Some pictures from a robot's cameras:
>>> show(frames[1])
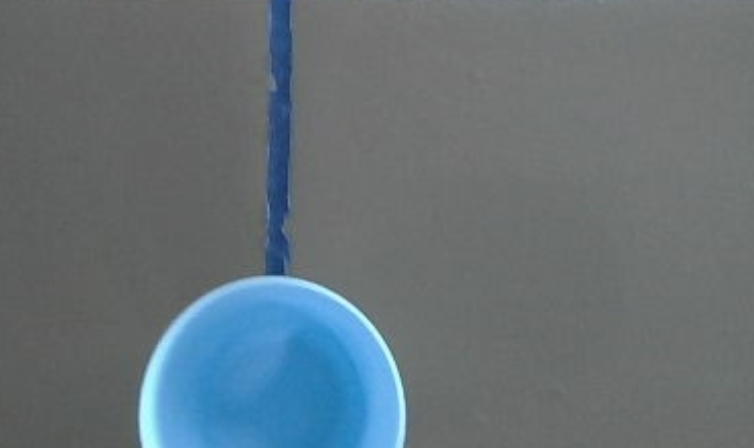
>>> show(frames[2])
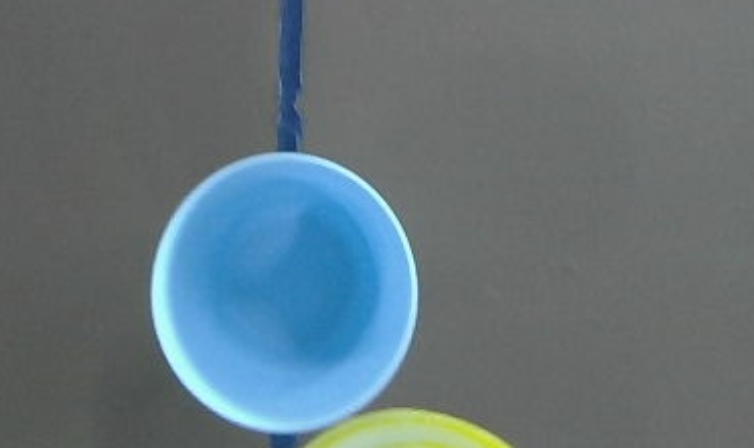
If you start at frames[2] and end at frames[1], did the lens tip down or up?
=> up
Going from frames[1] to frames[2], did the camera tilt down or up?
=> down
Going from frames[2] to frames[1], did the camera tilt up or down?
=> up
